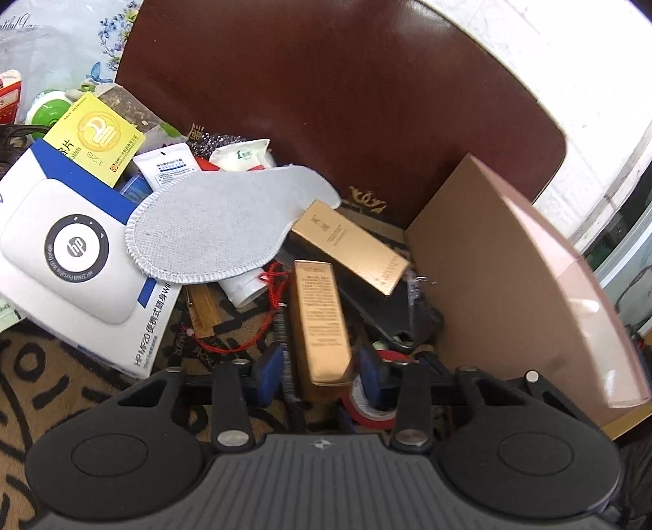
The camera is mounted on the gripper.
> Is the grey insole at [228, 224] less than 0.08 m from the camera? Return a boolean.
false
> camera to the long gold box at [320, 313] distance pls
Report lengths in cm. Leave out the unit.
16.9
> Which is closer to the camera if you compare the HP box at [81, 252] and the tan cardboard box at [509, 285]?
HP box
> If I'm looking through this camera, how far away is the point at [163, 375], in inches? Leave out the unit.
3.4
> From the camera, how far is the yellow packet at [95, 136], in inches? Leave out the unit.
5.7
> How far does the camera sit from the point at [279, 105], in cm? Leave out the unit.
24.8
